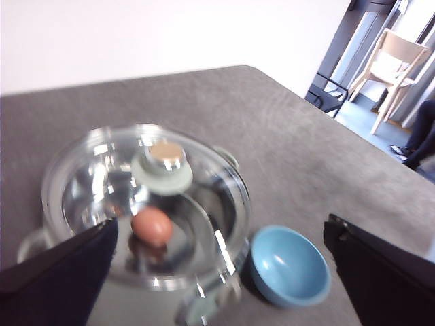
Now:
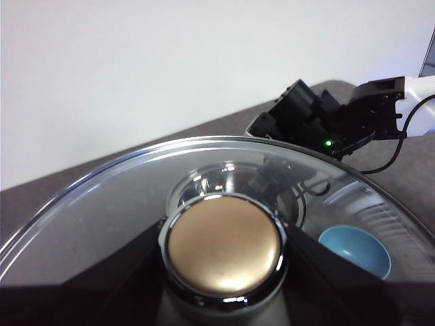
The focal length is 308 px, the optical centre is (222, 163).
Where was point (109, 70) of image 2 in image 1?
out of view
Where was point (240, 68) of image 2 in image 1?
[157, 25]
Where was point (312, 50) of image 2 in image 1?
[235, 27]
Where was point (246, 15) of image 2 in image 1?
out of view
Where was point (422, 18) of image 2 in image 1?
[328, 25]
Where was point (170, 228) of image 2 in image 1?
moved
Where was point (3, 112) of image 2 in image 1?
out of view
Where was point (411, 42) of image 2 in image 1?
[315, 46]
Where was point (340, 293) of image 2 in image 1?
on the gripper
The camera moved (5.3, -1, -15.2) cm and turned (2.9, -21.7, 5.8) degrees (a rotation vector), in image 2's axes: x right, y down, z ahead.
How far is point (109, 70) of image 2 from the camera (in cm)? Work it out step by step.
In image 1: out of view, so can't triangulate
Depth by eye ~ 76.5 cm
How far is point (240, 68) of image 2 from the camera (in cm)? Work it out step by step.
In image 1: (157, 25)
Lens distortion: small
With the camera's turn undone = (157, 25) rotated by (-2.9, 21.7, -5.8) degrees = (263, 46)
Disparity in x = 263 - 240 = 23 px
Pixels from centre = 263 - 222 = 41 px
Depth = (focal length * move right - pixels from centre * move ahead) / disparity = (308 * 5.3 - 41 * (-15.2)) / 23 = (1632.4 - (-623.2)) / 23 = 2255.6 / 23 = 98.1 cm
